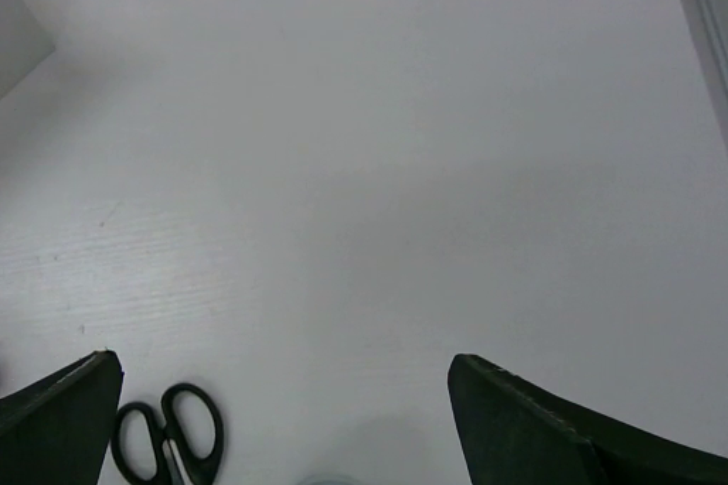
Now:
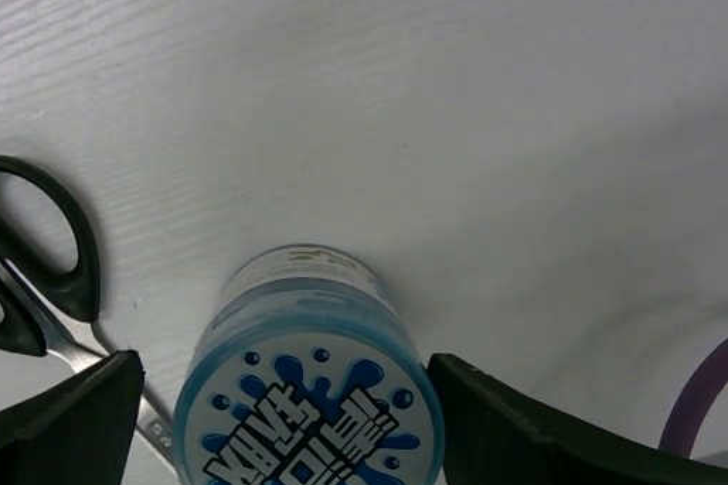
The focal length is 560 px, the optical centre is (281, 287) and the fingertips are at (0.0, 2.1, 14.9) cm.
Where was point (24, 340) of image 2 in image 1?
out of view
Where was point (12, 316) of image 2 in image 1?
[160, 476]
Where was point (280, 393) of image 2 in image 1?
out of view
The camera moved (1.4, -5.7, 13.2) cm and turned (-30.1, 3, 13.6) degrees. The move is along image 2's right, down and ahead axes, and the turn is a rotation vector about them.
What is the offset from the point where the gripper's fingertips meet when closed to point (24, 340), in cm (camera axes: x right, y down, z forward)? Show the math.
Same point in image 1: out of view, so can't triangulate
Estimated depth ≈ 18.8 cm
Right of the camera = (x - centre x) · depth / focal length = (24 - 281) · 18.8 / 560 = -8.6 cm
Down from the camera = (y - centre y) · depth / focal length = (340 - 287) · 18.8 / 560 = 1.8 cm
From the fingertips = (right, down, depth) - fingertips = (-8.6, 1.8, 18.8) - (0.0, 2.1, 14.9) = (-8.6, -0.3, 3.9) cm
Between the fingers? no
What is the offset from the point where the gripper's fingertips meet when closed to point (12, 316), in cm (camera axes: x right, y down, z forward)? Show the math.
Same point in image 1: (160, 476)
Lens distortion: small
Corrected for the turn = (160, 476) rotated by (30.1, -3, -13.6) degrees = (147, 203)
Disparity in x = 147 - 12 = 135 px
Pixels from centre = 147 - 281 = -134 px
Depth = (focal length · move right - pixels from centre · move ahead) / disparity = (560 · 1.4 - (-134) · 13.2) / 135 = (784 - (-1768.8)) / 135 = 2552.8 / 135 = 18.9 cm
Right of the camera = (x - centre x) · depth / focal length = (12 - 281) · 18.9 / 560 = -9.1 cm
Down from the camera = (y - centre y) · depth / focal length = (316 - 287) · 18.9 / 560 = 1.0 cm
From the fingertips = (right, down, depth) - fingertips = (-9.1, 1.0, 18.9) - (0.0, 2.1, 14.9) = (-9.1, -1.1, 4.0) cm
Between the fingers? no
